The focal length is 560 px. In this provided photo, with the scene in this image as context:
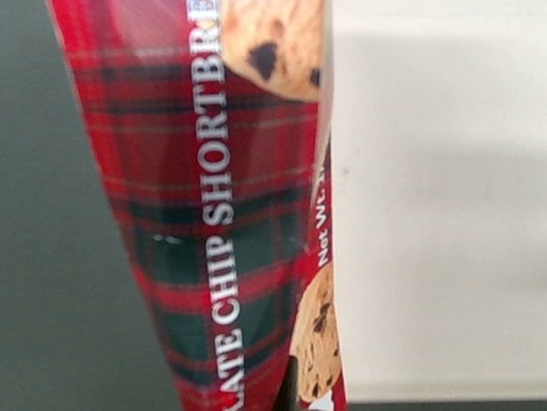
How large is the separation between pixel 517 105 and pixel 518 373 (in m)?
0.162

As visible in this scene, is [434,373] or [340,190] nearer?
[340,190]

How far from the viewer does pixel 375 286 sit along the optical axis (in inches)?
12.85

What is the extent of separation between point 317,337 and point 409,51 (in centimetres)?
18.2

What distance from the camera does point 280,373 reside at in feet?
0.361

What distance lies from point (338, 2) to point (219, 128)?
9.14 inches

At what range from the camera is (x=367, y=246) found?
320 mm

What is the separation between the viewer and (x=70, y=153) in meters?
0.321

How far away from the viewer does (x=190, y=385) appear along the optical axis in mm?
97

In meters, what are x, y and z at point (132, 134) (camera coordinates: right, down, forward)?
(-0.020, -0.010, 0.082)

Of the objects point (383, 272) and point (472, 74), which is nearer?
point (472, 74)

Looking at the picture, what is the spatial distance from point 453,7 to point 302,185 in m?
0.233

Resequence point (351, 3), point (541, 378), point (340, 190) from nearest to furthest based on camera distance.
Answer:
point (351, 3)
point (340, 190)
point (541, 378)

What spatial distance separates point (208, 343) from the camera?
0.093 metres

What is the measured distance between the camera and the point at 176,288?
9.0cm

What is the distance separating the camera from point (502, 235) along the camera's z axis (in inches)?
12.35

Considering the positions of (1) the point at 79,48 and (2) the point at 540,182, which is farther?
(2) the point at 540,182

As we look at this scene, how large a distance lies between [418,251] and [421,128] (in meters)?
0.071

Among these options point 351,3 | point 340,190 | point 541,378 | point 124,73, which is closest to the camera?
point 124,73

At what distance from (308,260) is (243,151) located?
85 mm

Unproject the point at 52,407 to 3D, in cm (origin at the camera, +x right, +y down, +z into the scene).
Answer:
(-13.9, 12.7, 36.3)

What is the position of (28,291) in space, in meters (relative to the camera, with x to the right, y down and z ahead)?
(-0.146, 0.051, 0.343)

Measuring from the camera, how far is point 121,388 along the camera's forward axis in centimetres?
35.6
